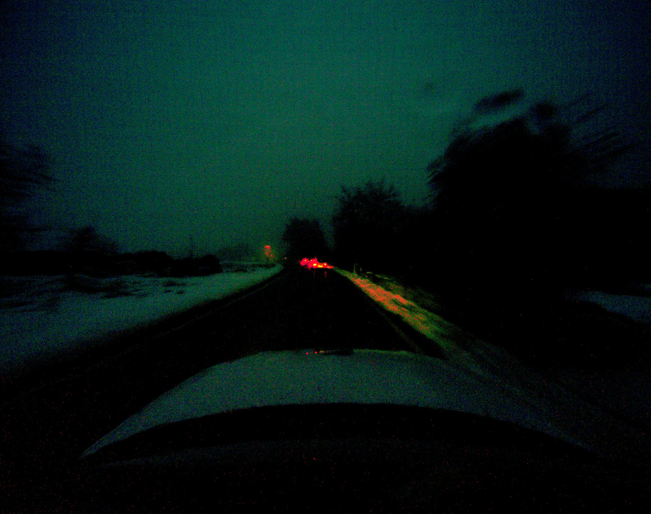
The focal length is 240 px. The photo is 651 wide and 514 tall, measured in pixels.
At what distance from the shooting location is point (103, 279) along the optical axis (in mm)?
15557

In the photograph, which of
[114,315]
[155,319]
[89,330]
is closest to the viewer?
[89,330]

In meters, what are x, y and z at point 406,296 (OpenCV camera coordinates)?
(2.46, 1.31, 7.85)

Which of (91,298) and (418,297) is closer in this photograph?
(418,297)

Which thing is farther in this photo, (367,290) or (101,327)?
(367,290)

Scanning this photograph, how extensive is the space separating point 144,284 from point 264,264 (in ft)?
66.5

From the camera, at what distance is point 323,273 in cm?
2710

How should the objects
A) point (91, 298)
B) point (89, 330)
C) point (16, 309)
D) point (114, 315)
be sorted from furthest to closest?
point (91, 298)
point (16, 309)
point (114, 315)
point (89, 330)

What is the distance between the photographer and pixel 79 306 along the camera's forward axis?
299 inches

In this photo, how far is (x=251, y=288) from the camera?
1271 centimetres

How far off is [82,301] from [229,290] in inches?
189

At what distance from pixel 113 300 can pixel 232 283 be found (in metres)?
6.46

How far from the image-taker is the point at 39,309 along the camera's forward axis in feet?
22.9

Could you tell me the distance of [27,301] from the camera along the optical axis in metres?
7.69

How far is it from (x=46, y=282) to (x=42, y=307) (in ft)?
30.8

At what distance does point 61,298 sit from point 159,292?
2864 mm

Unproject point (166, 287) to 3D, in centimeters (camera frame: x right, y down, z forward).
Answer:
(-777, 152, 1158)

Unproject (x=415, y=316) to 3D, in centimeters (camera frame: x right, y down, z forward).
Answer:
(200, 140, 570)

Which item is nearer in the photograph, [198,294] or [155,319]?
[155,319]

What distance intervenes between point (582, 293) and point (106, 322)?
44.0ft

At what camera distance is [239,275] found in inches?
735

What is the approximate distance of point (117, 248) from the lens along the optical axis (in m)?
10.7

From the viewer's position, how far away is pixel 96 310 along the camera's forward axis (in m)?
7.07
